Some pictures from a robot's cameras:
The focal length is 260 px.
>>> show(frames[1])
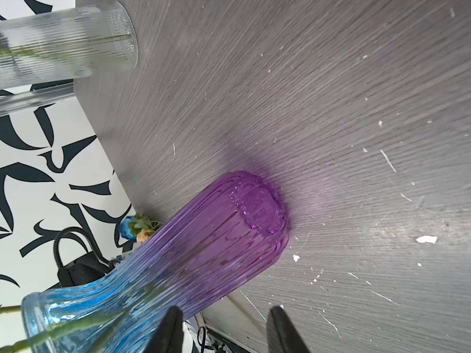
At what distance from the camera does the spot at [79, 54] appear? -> 0.34 metres.
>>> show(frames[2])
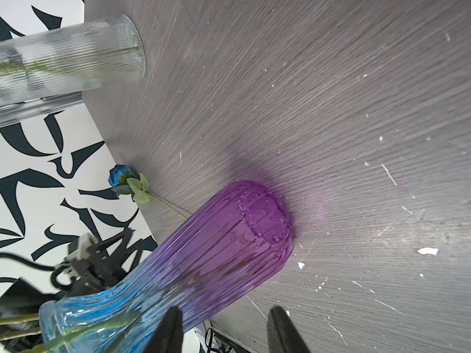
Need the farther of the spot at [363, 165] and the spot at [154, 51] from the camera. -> The spot at [154, 51].
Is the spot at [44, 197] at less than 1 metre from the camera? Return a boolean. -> True
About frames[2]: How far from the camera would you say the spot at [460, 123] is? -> 0.15 metres.
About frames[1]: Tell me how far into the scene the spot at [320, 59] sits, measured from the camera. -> 0.19 metres.
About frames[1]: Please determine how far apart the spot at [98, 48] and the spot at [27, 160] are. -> 0.55 metres.
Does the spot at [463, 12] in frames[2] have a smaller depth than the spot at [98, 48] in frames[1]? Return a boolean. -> True
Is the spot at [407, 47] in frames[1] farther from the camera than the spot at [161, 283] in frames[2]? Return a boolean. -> False
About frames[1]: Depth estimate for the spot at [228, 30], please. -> 0.24 metres.
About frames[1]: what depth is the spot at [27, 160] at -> 0.70 metres.
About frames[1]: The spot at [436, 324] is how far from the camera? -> 0.20 metres.
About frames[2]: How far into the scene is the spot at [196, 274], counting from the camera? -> 0.23 metres.
